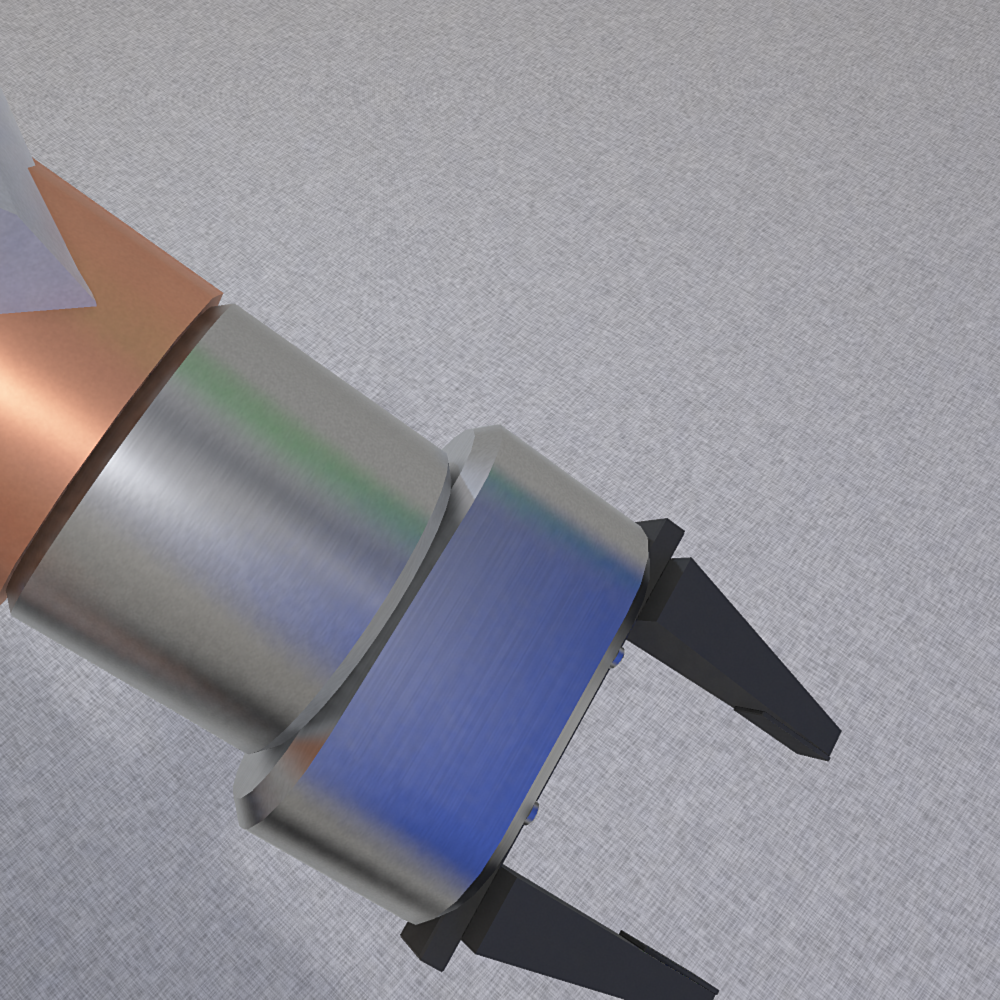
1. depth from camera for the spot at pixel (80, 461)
16.3 cm
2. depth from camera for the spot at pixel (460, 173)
146.4 cm
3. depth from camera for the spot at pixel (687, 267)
136.3 cm
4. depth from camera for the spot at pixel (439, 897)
19.3 cm
